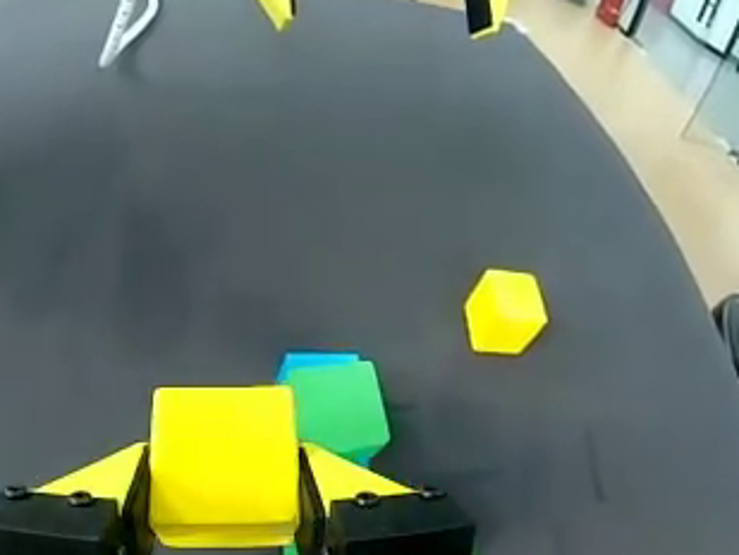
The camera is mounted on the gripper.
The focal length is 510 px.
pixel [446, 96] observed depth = 0.415 m.
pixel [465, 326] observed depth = 0.267 m.
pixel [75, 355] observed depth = 0.196 m.
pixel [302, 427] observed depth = 0.149 m.
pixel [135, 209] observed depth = 0.256 m.
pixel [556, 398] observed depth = 0.254 m.
